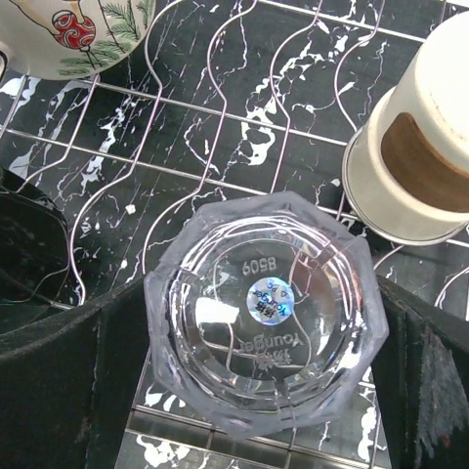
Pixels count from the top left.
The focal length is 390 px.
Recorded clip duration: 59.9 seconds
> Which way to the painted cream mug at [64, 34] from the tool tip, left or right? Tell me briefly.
Left for the painted cream mug at [64, 34].
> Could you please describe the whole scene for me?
A clear, faceted plastic or glass item sits upside down on a wavy metal wire rack, between two dark gripper fingers. Around it are a cream item with a brown patch, a pale piece painted with red and green decoration, and a glossy black object. Beneath the rack is a black surface with white marble-like veining.
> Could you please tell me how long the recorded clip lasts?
The recorded clip lasts 59.9 seconds.
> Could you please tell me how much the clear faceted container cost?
Sorry, the photo can't tell me.
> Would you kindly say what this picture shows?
It shows a gripper around a clear faceted container on a wire rack, with other cups or similar items nearby and a black marbled surface below.
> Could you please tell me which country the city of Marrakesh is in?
Marrakesh is in Morocco.
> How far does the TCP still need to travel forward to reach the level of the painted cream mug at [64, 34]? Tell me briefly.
4.4 inches.
